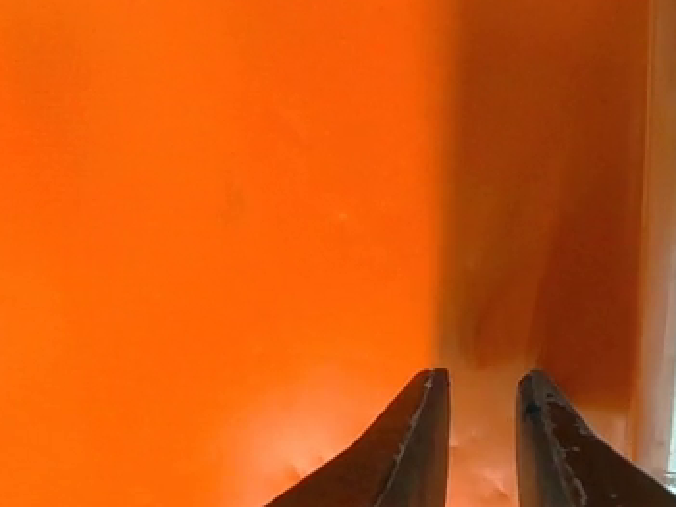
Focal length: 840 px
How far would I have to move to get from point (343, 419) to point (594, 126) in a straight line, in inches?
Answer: In the real scene, point (343, 419) and point (594, 126) are separated by 3.1 in, point to point.
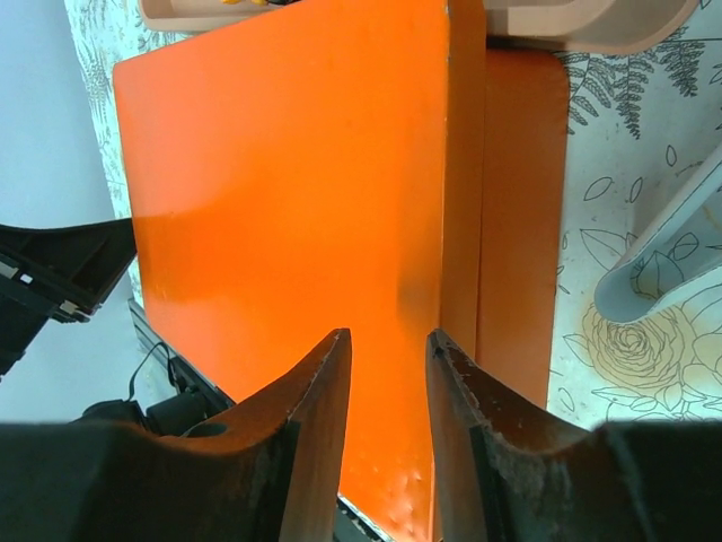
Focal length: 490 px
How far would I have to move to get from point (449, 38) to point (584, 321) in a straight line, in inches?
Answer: In the real scene, point (449, 38) and point (584, 321) are separated by 4.7 in, point to point.
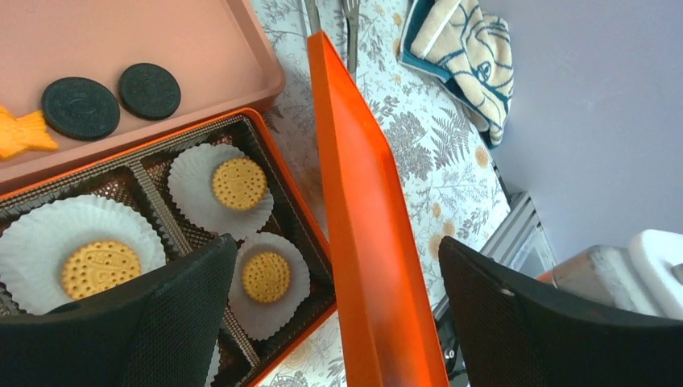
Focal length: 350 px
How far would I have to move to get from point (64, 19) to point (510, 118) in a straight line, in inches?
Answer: In the real scene, point (64, 19) and point (510, 118) are separated by 26.6 in, point to point.
